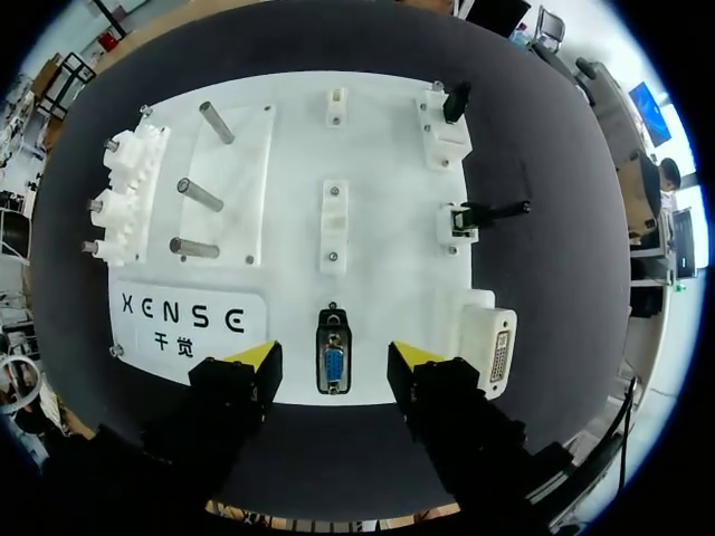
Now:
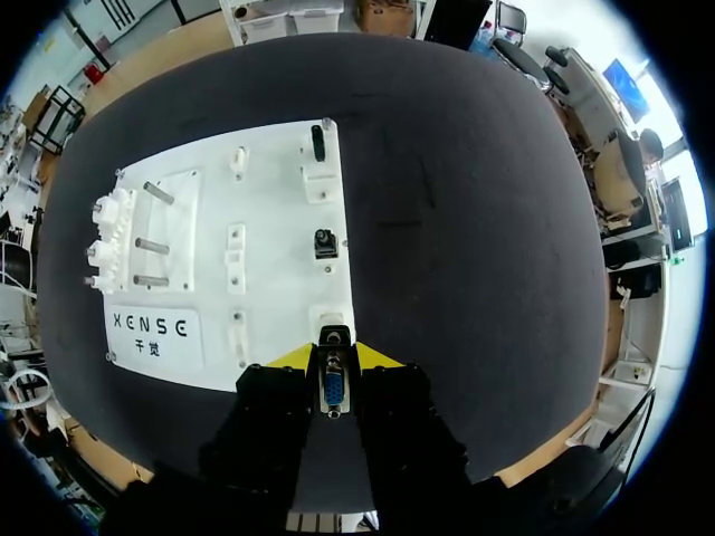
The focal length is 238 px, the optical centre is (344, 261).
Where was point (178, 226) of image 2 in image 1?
[239, 173]
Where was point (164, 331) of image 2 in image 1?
[205, 323]
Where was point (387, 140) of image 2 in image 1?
[489, 120]
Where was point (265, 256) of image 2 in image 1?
[376, 225]
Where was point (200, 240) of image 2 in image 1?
[275, 196]
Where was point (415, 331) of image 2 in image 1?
hidden
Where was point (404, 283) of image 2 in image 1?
[511, 272]
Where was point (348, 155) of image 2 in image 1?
hidden
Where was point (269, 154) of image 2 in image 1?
[373, 104]
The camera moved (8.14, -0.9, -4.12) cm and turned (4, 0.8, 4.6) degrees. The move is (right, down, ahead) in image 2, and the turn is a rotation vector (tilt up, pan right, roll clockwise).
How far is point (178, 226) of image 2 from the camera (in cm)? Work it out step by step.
Same point in image 1: (239, 173)
Lens distortion: too large to triangulate
Depth ≈ 18.1 cm
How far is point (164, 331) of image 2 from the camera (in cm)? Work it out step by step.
Same point in image 1: (205, 323)
Lens distortion: too large to triangulate
Depth ≈ 17.1 cm
